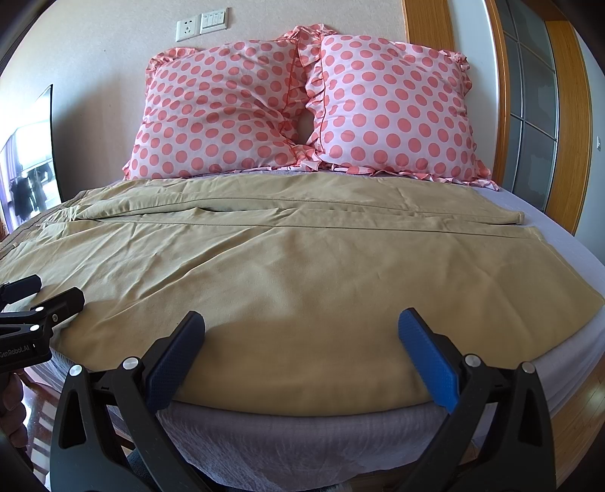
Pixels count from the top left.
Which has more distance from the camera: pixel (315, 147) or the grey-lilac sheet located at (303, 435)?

Pixel (315, 147) sits farther back.

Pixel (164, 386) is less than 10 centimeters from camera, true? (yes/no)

Yes

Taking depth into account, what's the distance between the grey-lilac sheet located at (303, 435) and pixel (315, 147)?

About 53.0 centimeters.

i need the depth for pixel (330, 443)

7.1 centimeters or so.

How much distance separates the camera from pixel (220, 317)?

That's 12.2 centimeters.

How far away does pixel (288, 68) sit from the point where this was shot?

That's 43.7 centimeters.

